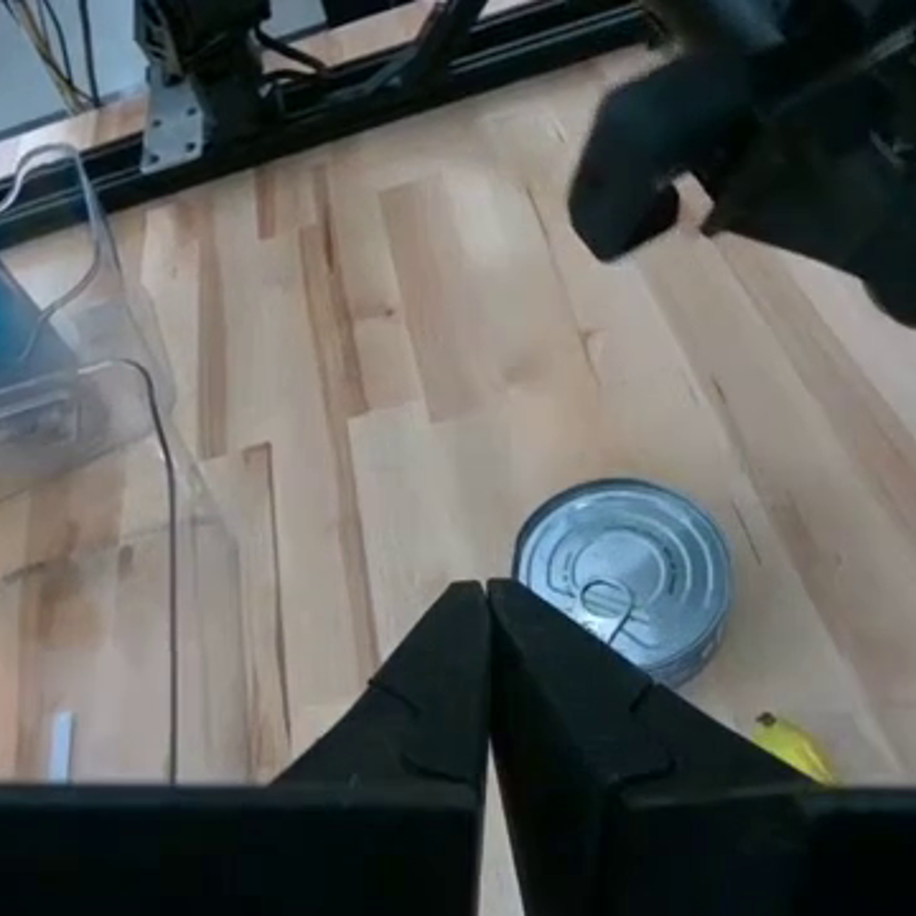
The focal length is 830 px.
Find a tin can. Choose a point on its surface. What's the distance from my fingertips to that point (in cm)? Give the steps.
Where the fingertips would meet: pixel (488, 609), depth: about 11.0 cm
Tin can: pixel (622, 558), depth: about 32.7 cm
Ahead = object depth - fingertip depth = 32.7 - 11.0 = 21.7 cm
Right of the fingertips: about 7.3 cm
Down from the fingertips: about 1.8 cm
Distance = sqrt(ahead^2 + right^2 + down^2) = sqrt(21.7^2 + 7.3^2 + 1.8^2) = 23.0 cm
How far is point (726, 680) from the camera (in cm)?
31.7
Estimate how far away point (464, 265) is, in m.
0.499
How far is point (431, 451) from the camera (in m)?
0.420
